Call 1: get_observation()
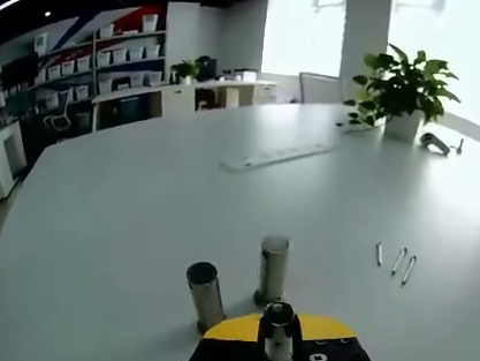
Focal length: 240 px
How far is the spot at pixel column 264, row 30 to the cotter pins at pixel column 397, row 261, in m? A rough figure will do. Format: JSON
{"answer_m": 4.6}
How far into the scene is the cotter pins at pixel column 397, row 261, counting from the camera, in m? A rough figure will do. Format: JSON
{"answer_m": 0.2}
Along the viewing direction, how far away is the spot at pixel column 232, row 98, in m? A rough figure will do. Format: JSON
{"answer_m": 3.6}
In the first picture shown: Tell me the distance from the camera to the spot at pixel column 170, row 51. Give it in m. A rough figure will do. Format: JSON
{"answer_m": 4.5}
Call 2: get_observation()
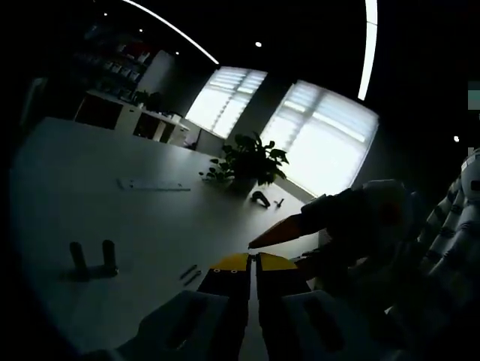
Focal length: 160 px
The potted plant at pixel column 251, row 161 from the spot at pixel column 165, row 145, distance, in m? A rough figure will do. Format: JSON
{"answer_m": 0.6}
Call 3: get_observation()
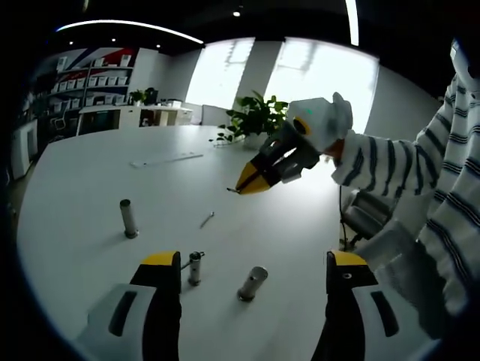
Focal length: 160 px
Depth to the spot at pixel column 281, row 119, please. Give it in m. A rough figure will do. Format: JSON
{"answer_m": 0.9}
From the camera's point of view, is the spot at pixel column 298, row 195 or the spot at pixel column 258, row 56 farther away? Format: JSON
{"answer": "spot at pixel column 258, row 56"}
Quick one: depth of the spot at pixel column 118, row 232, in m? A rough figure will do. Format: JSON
{"answer_m": 0.2}
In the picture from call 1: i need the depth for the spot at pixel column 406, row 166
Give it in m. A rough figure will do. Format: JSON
{"answer_m": 0.5}
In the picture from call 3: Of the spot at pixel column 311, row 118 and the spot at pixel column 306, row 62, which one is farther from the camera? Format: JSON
{"answer": "spot at pixel column 306, row 62"}
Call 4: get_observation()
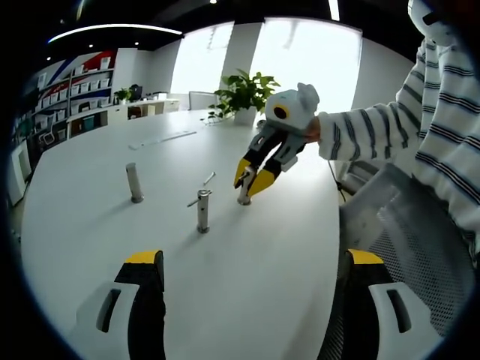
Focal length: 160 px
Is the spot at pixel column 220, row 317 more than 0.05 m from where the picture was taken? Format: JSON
{"answer": true}
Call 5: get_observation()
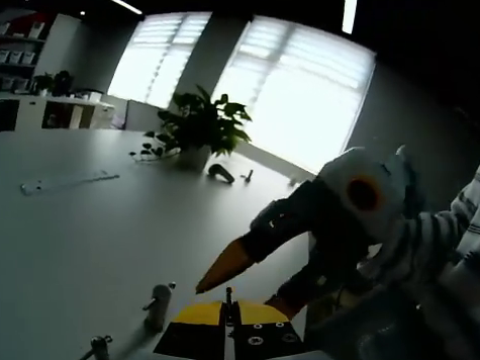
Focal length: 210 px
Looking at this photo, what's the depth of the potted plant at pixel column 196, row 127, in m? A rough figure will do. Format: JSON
{"answer_m": 0.8}
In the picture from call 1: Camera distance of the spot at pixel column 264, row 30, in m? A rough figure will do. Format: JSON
{"answer_m": 3.8}
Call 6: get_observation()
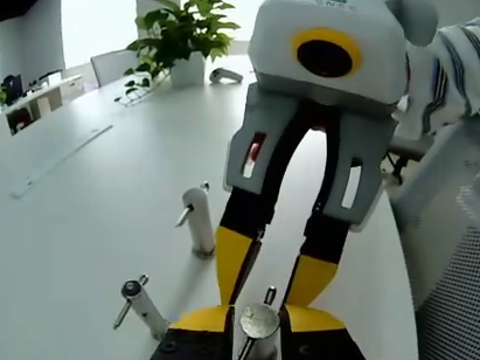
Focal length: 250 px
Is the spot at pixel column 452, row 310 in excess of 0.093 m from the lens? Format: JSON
{"answer": true}
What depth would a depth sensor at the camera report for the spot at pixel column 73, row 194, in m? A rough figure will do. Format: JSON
{"answer_m": 0.3}
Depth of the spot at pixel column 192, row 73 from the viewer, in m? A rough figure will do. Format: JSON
{"answer_m": 0.8}
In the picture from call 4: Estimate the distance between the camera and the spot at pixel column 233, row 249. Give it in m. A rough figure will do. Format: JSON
{"answer_m": 0.2}
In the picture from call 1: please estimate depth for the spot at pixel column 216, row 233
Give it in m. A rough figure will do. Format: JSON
{"answer_m": 0.3}
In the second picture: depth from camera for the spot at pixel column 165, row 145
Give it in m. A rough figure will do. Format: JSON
{"answer_m": 1.0}
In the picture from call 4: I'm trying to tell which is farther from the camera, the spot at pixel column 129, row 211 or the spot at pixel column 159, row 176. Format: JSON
{"answer": "spot at pixel column 159, row 176"}
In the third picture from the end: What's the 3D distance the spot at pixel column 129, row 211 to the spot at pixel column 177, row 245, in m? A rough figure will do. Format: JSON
{"answer_m": 0.1}
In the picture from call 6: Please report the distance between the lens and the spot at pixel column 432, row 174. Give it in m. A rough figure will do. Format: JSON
{"answer_m": 0.2}
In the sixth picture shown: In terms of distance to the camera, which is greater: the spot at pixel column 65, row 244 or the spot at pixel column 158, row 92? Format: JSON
{"answer": "spot at pixel column 158, row 92"}
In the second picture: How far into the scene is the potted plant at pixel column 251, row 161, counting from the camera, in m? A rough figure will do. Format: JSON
{"answer_m": 0.9}
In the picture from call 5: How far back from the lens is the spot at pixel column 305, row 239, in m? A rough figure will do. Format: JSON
{"answer_m": 0.7}
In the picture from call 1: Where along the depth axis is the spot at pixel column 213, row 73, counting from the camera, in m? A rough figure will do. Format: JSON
{"answer_m": 3.5}
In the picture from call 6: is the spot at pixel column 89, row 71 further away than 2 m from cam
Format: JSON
{"answer": true}
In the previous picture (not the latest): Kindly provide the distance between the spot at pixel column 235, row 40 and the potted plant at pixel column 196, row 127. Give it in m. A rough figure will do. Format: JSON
{"answer_m": 2.4}
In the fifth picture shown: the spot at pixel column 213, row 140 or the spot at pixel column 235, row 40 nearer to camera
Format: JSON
{"answer": "spot at pixel column 213, row 140"}
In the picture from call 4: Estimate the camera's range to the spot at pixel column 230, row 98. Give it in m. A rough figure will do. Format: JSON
{"answer_m": 0.9}
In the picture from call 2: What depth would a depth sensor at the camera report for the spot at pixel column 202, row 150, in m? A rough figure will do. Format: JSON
{"answer_m": 1.7}
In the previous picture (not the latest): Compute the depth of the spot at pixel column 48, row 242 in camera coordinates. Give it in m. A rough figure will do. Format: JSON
{"answer_m": 0.2}
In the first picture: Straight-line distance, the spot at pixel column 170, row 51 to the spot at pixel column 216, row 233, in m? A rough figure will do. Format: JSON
{"answer_m": 5.2}
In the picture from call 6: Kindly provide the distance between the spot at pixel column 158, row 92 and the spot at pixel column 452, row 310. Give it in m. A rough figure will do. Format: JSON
{"answer_m": 0.9}
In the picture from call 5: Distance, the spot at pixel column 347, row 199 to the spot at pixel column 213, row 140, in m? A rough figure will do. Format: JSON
{"answer_m": 0.7}
